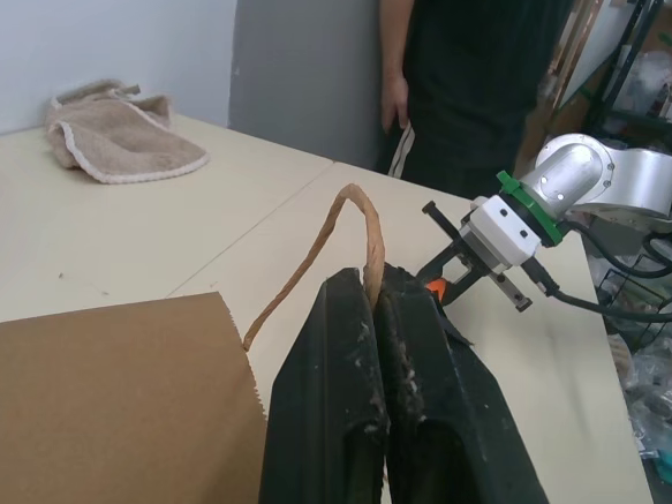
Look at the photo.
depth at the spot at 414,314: 7.2 centimeters
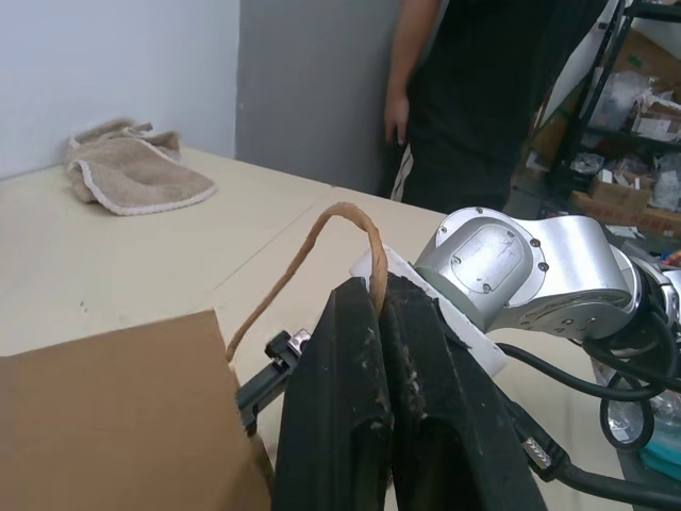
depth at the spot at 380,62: 92.4 centimeters
